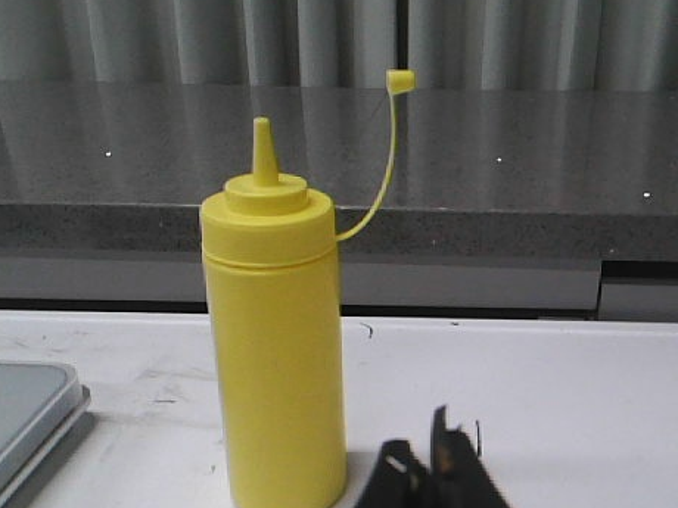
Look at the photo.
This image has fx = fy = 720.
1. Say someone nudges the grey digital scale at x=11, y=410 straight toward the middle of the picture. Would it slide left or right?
Right.
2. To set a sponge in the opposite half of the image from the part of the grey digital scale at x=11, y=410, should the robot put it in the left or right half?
Right.
